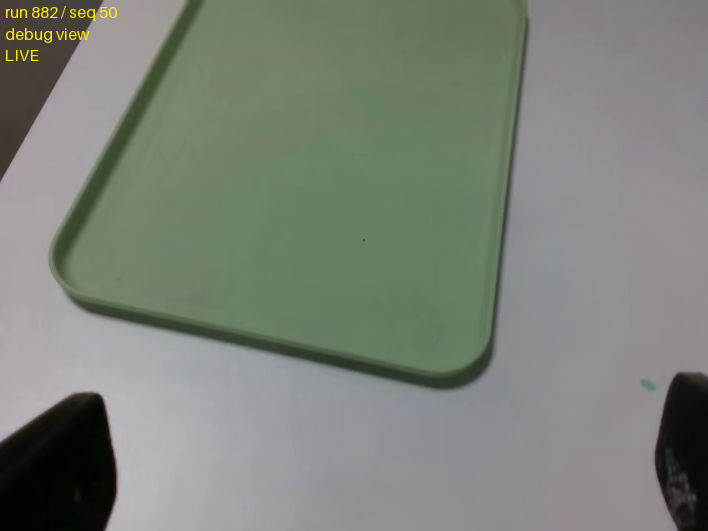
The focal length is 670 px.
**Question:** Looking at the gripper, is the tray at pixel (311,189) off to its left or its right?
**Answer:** left

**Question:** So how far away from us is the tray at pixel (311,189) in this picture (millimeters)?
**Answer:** 443

